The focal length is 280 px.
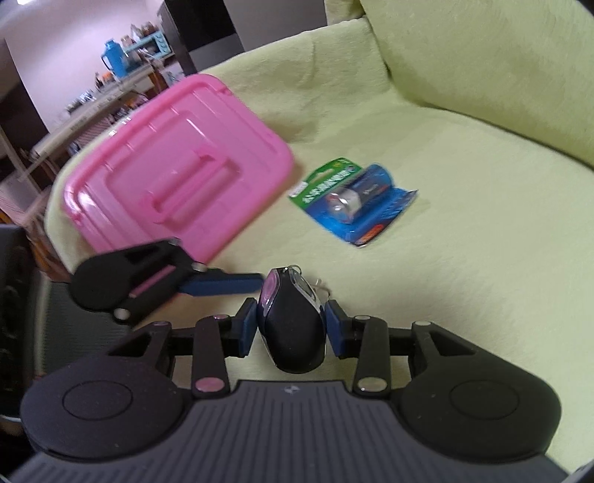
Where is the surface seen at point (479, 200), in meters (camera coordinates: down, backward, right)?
(-0.037, -0.210, 0.169)

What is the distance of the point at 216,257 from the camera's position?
10.50 inches

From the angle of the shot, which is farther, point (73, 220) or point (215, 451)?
point (73, 220)

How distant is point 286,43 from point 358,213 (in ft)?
0.951

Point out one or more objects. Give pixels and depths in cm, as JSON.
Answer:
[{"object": "pale green cloth", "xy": [464, 260], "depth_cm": 17.7}]

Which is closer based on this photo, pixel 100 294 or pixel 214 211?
pixel 100 294

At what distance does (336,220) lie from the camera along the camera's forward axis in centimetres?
23.9

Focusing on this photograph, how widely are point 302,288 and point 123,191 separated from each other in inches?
8.82

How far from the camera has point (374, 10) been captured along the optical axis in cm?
31.7

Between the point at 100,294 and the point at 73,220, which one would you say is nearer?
the point at 100,294

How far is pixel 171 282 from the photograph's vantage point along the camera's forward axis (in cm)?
15.7

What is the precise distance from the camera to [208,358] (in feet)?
0.222

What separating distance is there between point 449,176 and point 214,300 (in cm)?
25.5

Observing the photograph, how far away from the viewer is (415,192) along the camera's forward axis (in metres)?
0.235

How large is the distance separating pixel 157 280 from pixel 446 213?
23.0 cm

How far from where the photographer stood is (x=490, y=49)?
0.203m

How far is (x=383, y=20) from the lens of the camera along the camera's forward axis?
0.319 metres

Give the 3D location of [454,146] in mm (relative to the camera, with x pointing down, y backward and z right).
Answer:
(-113, -277, 192)
